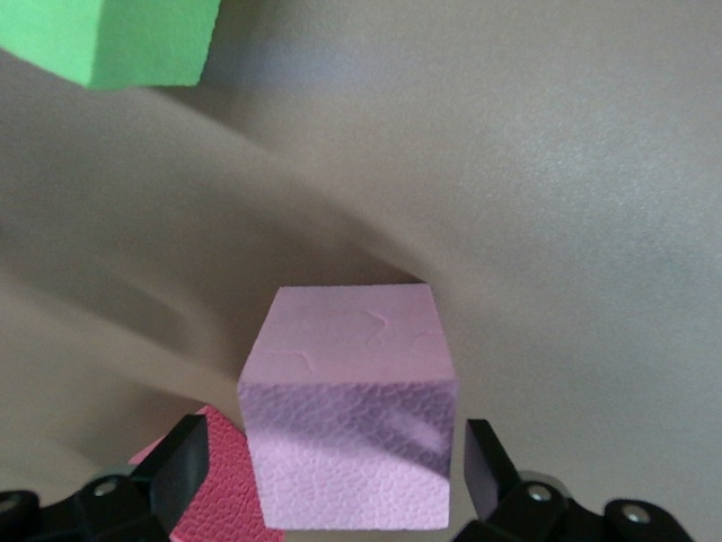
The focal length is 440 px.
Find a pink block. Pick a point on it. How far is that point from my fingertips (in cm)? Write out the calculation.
Where the fingertips would meet: pixel (337, 441), depth ≈ 16.4 cm
Pink block: pixel (346, 386), depth ≈ 11.6 cm
Ahead = object depth − fingertip depth = 11.6 − 16.4 = -4.8 cm
Right of the fingertips ≈ 0.6 cm
Down from the fingertips ≈ -3.3 cm
Total distance = √(ahead² + right² + down²) = √((-4.8)² + 0.6² + (-3.3)²) = 5.9 cm
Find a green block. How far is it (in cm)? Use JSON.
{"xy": [102, 44], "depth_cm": 9.0}
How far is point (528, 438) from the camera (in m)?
0.20
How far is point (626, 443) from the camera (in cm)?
20.4
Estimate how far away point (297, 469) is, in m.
0.13
